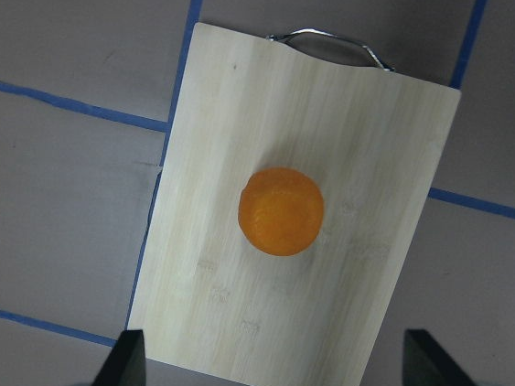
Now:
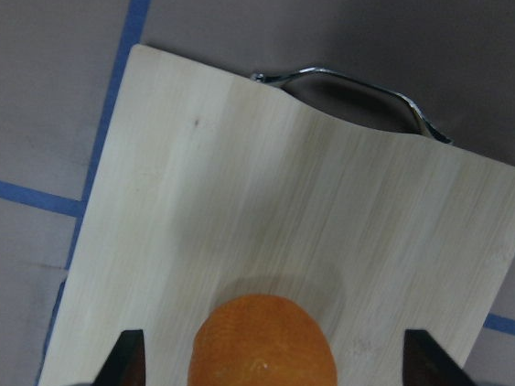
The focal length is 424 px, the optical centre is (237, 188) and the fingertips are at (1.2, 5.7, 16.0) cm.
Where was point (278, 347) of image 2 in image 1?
[287, 181]
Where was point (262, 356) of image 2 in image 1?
[278, 185]
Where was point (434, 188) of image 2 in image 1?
[385, 100]
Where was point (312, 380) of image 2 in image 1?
[306, 197]
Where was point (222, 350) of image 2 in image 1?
[256, 185]
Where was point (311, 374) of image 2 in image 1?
[305, 195]
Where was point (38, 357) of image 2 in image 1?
[145, 221]
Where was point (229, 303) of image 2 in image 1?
[260, 171]
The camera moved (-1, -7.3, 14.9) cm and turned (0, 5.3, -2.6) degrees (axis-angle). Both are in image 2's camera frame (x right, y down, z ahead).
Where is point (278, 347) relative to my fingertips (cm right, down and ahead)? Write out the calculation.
In image 1: (287, 181)
Lens distortion: small
Without the rotation = (287, 181) rotated by (0, -5.3, 2.6) degrees = (248, 182)
Parallax in y = 182 - 347 = -165 px
Pixels from centre = 182 - 188 = -6 px
Depth = (focal length × move down - pixels from centre × move ahead) / parallax = (424 × (-7.3) - (-6) × 14.9) / (-165) = (-3095.2 - (-89.4)) / (-165) = -3005.8 / (-165) = 18.2 cm
Right of the camera = (x - centre x) × depth / focal length = (278 - 237) × 18.2 / 424 = 1.8 cm
Down from the camera = (y - centre y) × depth / focal length = (347 - 188) × 18.2 / 424 = 6.8 cm
Offset = (right, down, depth) - fingertips = (1.8, 6.8, 18.2) - (1.2, 5.7, 16.0) = (0.6, 1.1, 2.2) cm
Is that point where the fingertips would close? no
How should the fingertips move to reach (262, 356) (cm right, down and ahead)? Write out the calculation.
In image 1: (278, 185)
Lens distortion: small
Without the rotation = (278, 185) rotated by (0, -5.3, 2.6) degrees = (239, 186)
Parallax in y = 186 - 356 = -170 px
Pixels from centre = 186 - 188 = -2 px
Depth = (focal length × move down - pixels from centre × move ahead) / parallax = (424 × (-7.3) - (-2) × 14.9) / (-170) = (-3095.2 - (-29.8)) / (-170) = -3065.4 / (-170) = 18.0 cm
Right of the camera = (x - centre x) × depth / focal length = (262 - 237) × 18.0 / 424 = 1.1 cm
Down from the camera = (y - centre y) × depth / focal length = (356 - 188) × 18.0 / 424 = 7.1 cm
Offset = (right, down, depth) - fingertips = (1.1, 7.1, 18.0) - (1.2, 5.7, 16.0) = (-0.1, 1.4, 2.0) cm
Is that point where the fingertips would close? no
